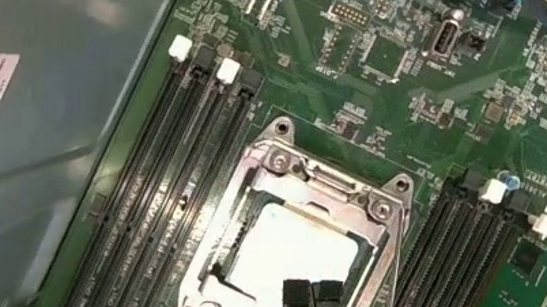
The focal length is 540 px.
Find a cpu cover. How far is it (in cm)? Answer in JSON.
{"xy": [324, 188], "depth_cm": 22.1}
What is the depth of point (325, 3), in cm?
22.5
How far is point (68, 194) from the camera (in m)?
0.214
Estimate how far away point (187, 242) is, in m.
0.226
